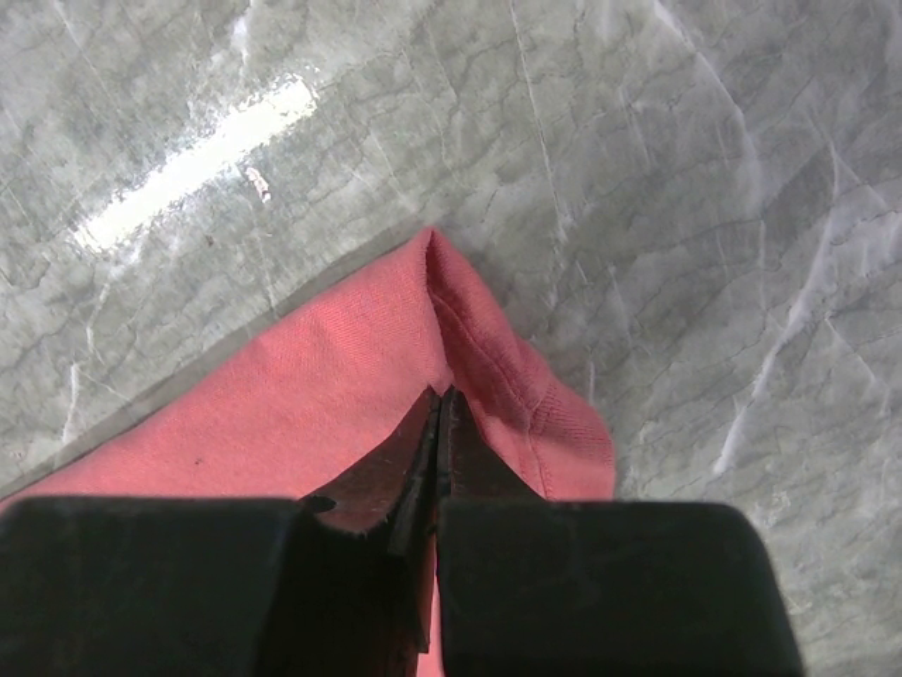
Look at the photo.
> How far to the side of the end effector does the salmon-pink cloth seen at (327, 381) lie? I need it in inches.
My estimate is 1.3in to the left.
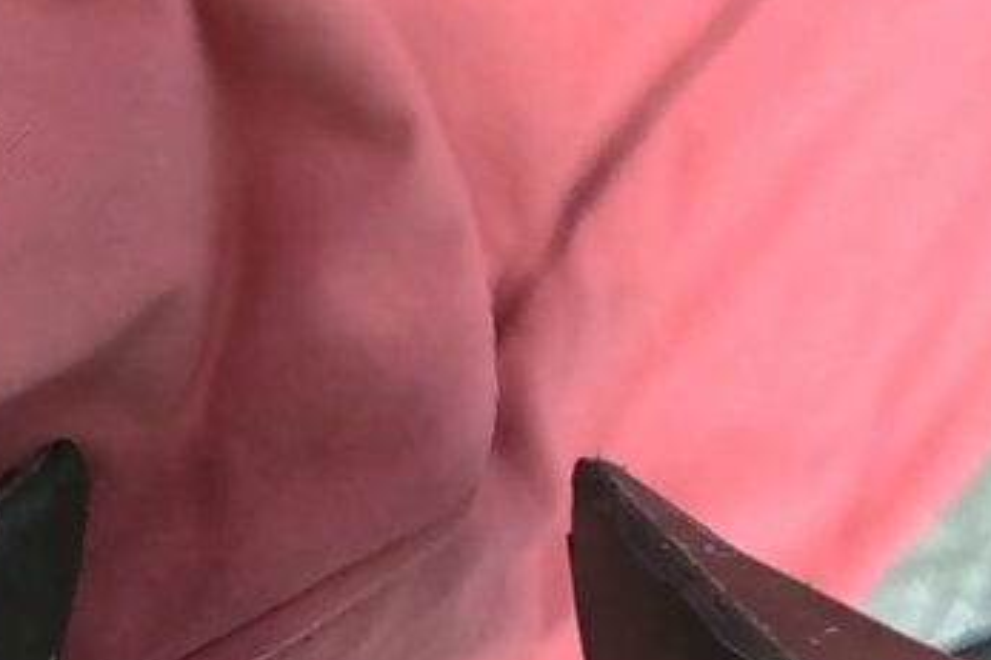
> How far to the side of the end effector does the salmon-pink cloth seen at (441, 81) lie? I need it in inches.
My estimate is 0.6in to the right.
